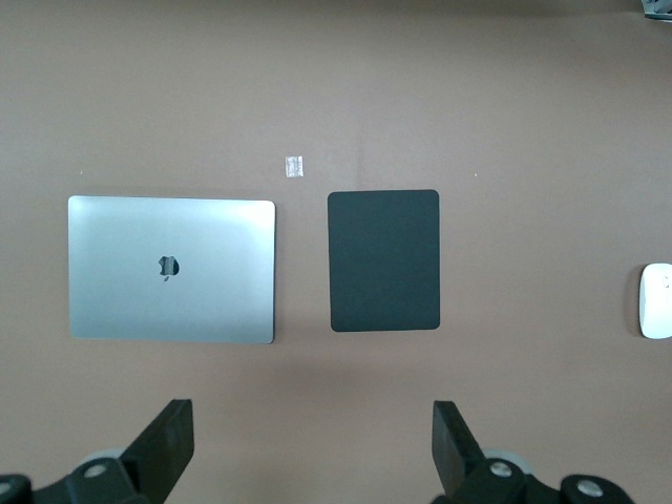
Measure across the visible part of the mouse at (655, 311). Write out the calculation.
True span: about 11.3 cm
Edges: (655, 264), (655, 339)
Span in the image = 339 - 264 = 75 px
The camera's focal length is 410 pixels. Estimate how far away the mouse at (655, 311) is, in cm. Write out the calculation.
Distance = focal length * true span / span in the image = 410 * 11.3 / 75 = 61.8 cm
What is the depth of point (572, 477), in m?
0.10
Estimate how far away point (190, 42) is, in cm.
57.8
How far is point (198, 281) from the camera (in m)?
0.59
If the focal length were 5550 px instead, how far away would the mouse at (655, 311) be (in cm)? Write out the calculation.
Distance = focal length * true span / span in the image = 5550 * 11.3 / 75 = 836.2 cm
